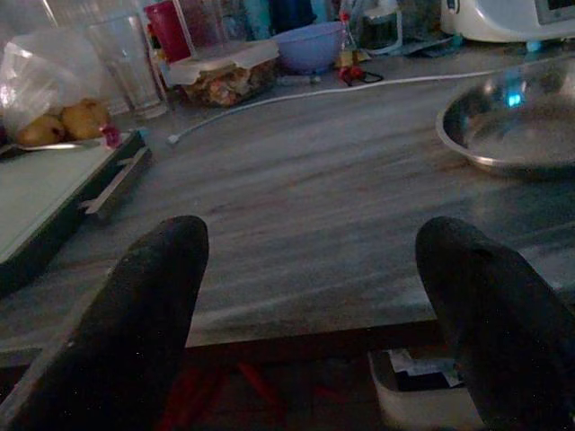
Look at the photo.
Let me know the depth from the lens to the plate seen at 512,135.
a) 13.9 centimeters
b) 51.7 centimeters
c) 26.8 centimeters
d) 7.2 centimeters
c)
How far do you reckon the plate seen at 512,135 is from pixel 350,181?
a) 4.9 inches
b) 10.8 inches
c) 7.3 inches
a)
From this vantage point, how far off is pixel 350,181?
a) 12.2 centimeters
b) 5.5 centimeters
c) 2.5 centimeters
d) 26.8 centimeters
d)
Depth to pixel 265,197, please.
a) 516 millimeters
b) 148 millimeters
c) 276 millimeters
c)
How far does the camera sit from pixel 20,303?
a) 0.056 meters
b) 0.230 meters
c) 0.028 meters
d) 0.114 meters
b)
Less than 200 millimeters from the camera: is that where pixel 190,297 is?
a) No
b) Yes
b)
